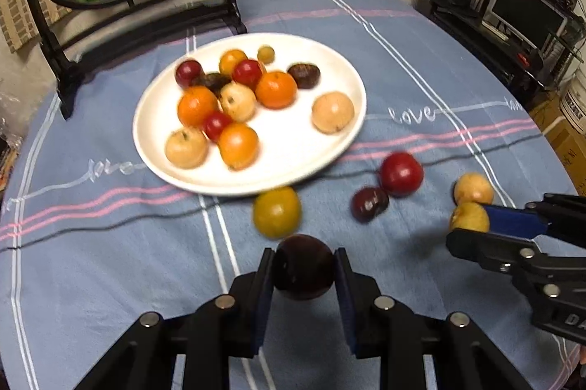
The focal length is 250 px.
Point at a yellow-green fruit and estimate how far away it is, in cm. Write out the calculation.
Position in the image: (277, 211)
Opposite edges: (253, 222), (301, 206)
Size in pixels = sqrt((301 - 253)^2 + (222 - 206)^2) = 51 px
Actual size: about 3.9 cm
Distance from the camera = focal length * actual size / size in pixels = 250 * 3.9 / 51 = 19.1 cm
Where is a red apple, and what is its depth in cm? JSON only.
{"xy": [400, 175], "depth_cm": 20.5}
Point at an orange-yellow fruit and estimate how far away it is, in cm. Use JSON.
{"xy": [472, 187], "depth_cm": 20.7}
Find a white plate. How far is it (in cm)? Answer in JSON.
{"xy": [303, 159], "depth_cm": 23.4}
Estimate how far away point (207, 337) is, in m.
0.060
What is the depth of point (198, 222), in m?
0.208
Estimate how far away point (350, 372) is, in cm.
15.2
